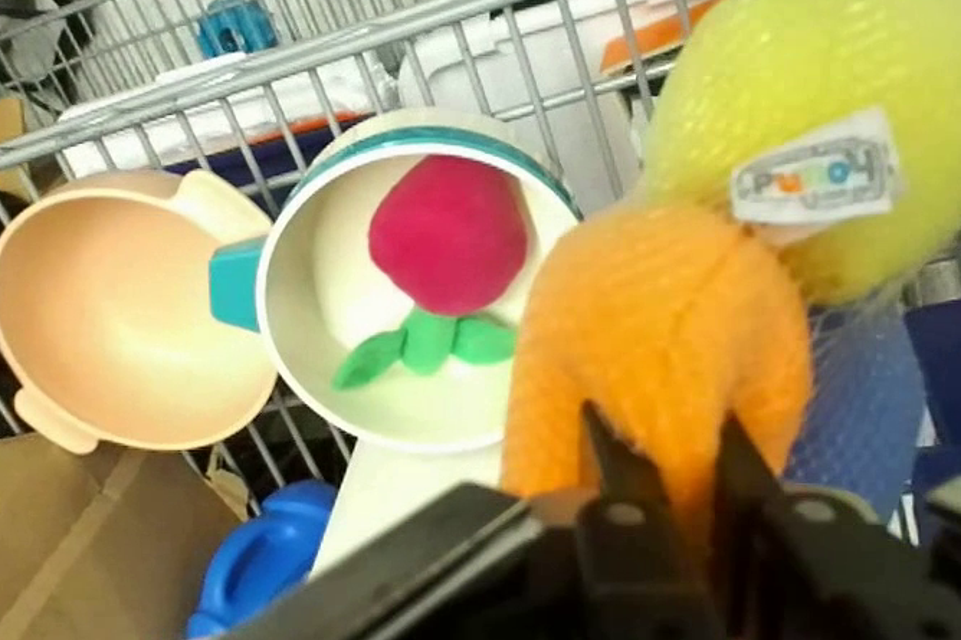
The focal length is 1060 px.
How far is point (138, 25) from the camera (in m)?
1.148
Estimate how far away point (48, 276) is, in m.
0.438
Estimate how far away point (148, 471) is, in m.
0.496
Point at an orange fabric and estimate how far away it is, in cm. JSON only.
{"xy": [661, 332], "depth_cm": 15.4}
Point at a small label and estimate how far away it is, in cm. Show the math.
Pixel: (820, 181)
Edges: (731, 203), (895, 154)
Size in the image = √((895 - 731)² + (203 - 154)²) = 171 px
True size ≈ 2.6 cm
Depth = focal length × true size / size in the image = 1060 × 2.6 / 171 = 16.1 cm
